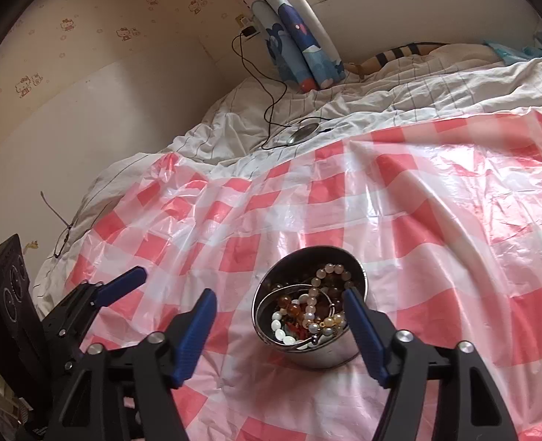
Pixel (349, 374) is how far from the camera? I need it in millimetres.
136 mm
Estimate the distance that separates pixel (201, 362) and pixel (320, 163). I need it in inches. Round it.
14 in
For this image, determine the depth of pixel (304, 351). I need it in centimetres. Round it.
13 cm
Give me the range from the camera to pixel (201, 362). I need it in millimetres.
214 mm
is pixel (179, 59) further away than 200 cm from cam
no
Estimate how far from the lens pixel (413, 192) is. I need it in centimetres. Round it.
21 cm
